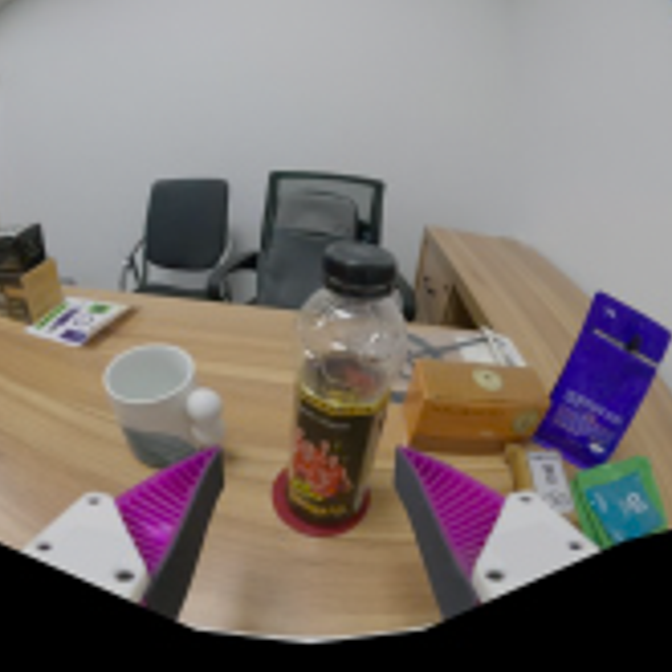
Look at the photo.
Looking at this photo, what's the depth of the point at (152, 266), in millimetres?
1704 mm.
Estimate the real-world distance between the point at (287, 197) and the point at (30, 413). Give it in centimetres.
102.4 cm.
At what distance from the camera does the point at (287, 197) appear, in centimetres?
113.2 cm.
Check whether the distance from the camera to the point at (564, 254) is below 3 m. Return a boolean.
True
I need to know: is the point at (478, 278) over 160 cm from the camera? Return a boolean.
False
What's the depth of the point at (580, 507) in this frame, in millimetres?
273 mm.
